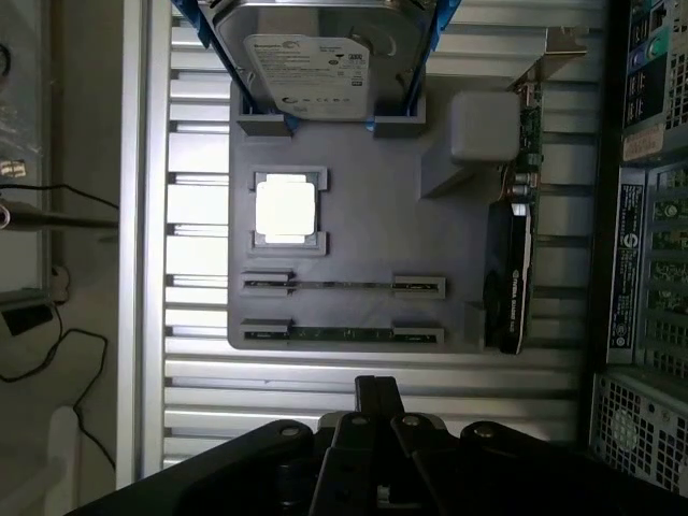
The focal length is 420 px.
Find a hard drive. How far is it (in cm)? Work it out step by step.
Location: (318, 65)
Edges: (229, 60), (424, 60)
Span in pixels = 424 - 229 = 195 px
Actual span ≈ 10.1 cm
Distance = focal length × actual span / span in pixels = 420 × 10.1 / 195 = 21.8 cm
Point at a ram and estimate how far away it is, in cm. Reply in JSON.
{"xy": [342, 334], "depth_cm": 31.8}
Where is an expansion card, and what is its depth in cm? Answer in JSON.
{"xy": [511, 285], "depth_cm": 24.4}
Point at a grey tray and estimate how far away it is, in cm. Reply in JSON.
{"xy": [366, 231], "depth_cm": 31.5}
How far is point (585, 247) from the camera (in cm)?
31.8
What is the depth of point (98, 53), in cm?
114.1
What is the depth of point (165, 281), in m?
0.33
